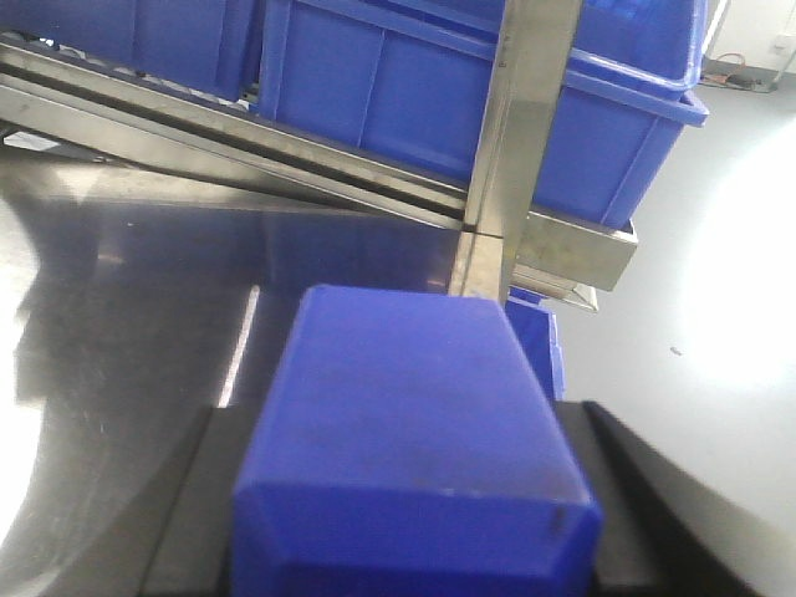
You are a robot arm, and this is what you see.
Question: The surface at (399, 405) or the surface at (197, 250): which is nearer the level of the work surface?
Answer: It's the surface at (197, 250).

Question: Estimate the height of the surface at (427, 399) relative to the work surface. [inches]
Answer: Its height is 9.8 in.

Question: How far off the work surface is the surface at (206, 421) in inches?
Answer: It's 9.1 in up.

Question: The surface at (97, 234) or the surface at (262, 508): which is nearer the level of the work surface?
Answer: It's the surface at (97, 234).

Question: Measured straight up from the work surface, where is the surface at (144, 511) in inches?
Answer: Its height is 9.3 in.

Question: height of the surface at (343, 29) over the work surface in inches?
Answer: Its height is 6.4 in.

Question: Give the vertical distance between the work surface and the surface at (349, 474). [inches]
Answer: Its height is 9.9 in.

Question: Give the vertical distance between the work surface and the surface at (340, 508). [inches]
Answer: Its height is 9.8 in.

